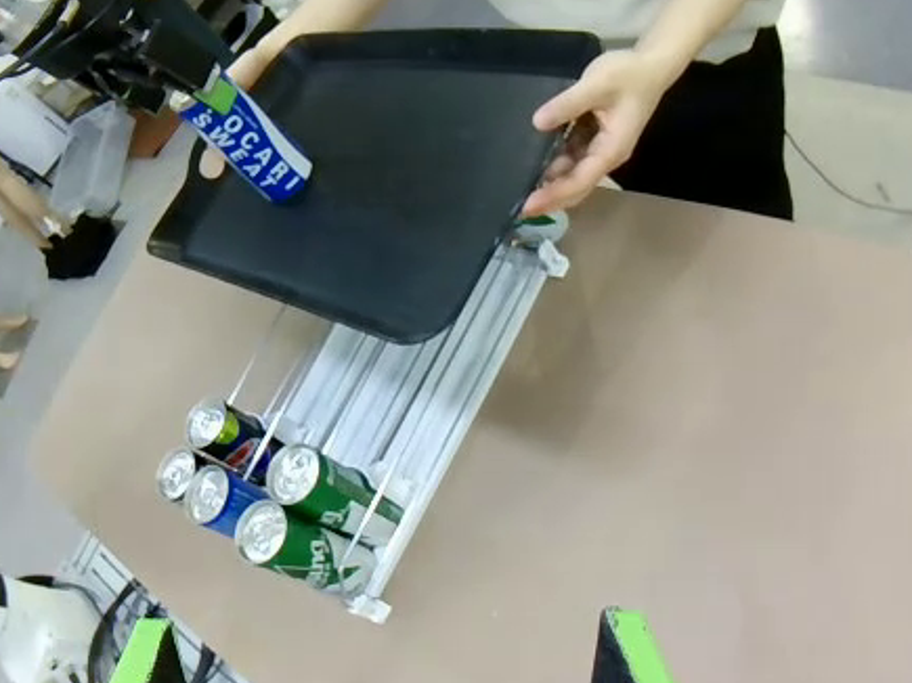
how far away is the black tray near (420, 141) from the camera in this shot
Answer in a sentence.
From the lens, the black tray near (420, 141) is about 622mm away.
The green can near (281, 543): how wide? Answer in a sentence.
A grasp on the green can near (281, 543) requires a jaw opening of about 45mm.
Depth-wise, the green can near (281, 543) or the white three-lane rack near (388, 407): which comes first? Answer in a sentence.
Of the green can near (281, 543) and the white three-lane rack near (388, 407), the one in front from the camera's view is the green can.
